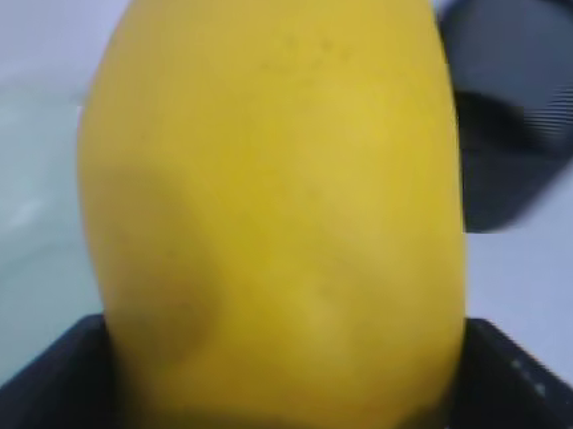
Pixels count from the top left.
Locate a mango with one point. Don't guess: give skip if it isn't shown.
275,214
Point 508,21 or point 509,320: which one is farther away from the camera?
Point 509,320.
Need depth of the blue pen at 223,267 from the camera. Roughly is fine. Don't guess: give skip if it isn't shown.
skip
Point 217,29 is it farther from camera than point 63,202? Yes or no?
No.
